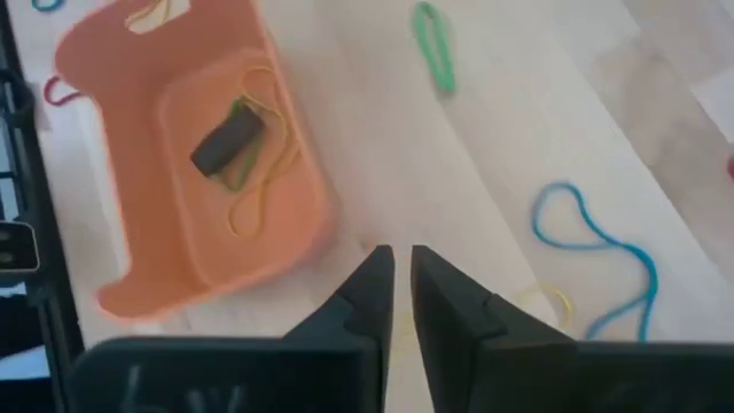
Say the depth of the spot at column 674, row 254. The depth is 22 cm.
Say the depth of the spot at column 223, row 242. The depth is 28 cm.
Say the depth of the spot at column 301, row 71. The depth is 30 cm.
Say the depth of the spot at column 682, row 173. The depth is 23 cm.
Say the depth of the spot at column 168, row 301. The depth is 23 cm.
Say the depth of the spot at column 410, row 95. The depth is 27 cm.
